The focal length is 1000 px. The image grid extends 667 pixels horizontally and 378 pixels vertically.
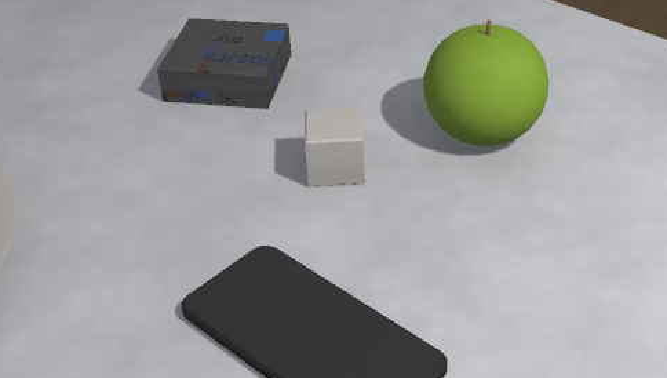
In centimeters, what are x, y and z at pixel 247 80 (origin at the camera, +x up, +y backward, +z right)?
(7.6, -69.8, -6.0)

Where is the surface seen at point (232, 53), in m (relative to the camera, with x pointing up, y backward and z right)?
(0.098, -0.719, -0.073)

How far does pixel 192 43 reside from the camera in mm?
732

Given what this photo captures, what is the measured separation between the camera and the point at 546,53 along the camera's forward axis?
2.467 ft

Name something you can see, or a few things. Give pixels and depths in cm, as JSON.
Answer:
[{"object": "cube", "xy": [334, 146], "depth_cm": 61.8}, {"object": "phone", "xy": [316, 342], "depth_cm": 52.3}, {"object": "box", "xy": [225, 64], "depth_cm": 70.7}]

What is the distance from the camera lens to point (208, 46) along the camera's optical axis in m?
0.728

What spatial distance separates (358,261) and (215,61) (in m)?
0.210

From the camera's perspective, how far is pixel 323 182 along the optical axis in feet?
2.085

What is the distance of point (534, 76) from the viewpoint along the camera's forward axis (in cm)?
62.1

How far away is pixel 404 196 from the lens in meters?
0.626

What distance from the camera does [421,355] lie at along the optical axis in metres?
0.512

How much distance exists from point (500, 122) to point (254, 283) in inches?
7.38

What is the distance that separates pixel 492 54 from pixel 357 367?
0.732ft

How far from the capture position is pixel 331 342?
52.2 centimetres
